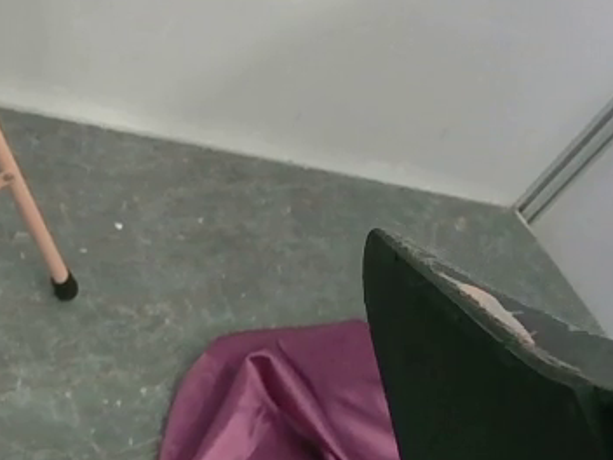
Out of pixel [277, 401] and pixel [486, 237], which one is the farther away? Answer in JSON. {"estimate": "pixel [486, 237]"}
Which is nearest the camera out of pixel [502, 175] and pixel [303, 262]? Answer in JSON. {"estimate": "pixel [303, 262]"}
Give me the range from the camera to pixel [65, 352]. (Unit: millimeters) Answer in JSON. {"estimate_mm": 580}
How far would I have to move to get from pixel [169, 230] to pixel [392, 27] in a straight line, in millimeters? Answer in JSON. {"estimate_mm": 354}
